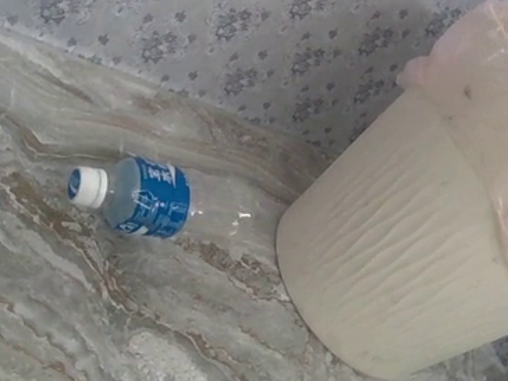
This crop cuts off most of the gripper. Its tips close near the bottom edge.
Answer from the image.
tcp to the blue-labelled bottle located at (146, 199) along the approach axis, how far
30.2 cm
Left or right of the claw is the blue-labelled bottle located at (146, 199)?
left
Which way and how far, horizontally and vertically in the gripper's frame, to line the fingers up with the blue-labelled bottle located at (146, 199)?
8.0 cm to the left, 13.6 cm down
